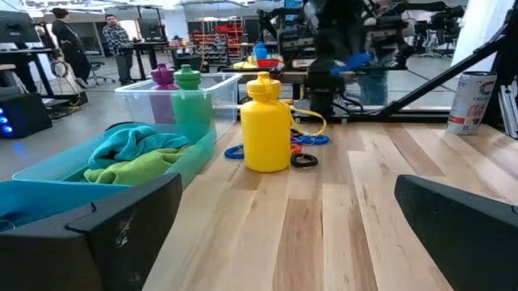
In a horizontally flipped, selfie-style version of this photo, is the teal cloth seen at column 132, row 141 on the right or left? -> Right
Which way should the gripper drift, left or right, to steer clear of the teal cloth seen at column 132, row 141? -> Right
Which vertical edge of the frame is not the closest one to the lime-green cloth seen at column 132, row 173, left or right? -> Right
Which half of the photo should I crop off to keep the part of the lime-green cloth seen at column 132, row 173, left or right? -> Right
